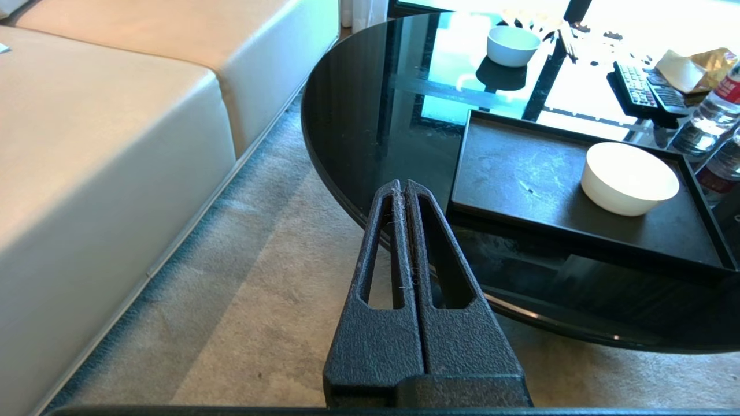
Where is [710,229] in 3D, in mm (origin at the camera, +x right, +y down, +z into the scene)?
(462, 21, 504)

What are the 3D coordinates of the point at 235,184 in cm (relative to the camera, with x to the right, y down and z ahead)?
(-41.6, -9.0, 116.8)

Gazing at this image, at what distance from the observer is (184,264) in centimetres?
95.0

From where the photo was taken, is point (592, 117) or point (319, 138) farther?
point (592, 117)

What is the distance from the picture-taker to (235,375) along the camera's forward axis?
76.2 cm

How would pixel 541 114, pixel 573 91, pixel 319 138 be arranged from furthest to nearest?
1. pixel 573 91
2. pixel 541 114
3. pixel 319 138

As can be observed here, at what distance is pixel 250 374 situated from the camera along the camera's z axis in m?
0.77

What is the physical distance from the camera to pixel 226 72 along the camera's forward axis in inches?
33.27

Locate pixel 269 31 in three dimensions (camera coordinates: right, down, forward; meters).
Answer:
(-0.266, -0.485, 0.997)

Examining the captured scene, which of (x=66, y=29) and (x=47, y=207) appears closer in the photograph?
(x=47, y=207)

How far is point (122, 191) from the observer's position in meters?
0.62

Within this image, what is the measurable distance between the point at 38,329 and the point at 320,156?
1.525ft

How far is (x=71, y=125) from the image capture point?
24.29 inches

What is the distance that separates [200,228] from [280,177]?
292 millimetres

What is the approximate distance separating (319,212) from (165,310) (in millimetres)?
464

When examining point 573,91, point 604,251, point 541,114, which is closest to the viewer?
point 604,251

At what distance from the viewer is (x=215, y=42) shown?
2.865ft

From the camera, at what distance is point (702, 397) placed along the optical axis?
0.80 metres

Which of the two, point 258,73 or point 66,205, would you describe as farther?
point 258,73

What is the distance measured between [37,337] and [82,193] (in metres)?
0.21

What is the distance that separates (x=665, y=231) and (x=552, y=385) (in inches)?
17.75

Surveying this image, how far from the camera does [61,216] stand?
515 millimetres

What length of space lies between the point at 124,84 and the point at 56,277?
390mm
